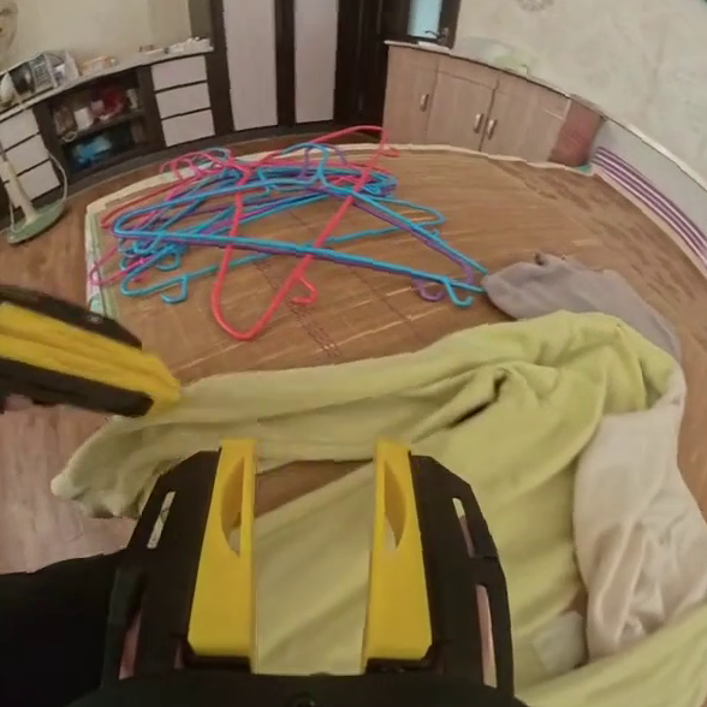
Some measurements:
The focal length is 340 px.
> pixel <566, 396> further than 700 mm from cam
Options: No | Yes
No
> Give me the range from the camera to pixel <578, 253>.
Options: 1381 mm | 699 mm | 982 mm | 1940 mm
699 mm
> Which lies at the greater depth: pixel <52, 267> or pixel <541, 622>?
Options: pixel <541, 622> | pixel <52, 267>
pixel <52, 267>
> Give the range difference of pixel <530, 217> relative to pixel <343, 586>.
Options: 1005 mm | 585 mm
585 mm
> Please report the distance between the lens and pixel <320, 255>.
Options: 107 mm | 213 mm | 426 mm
426 mm
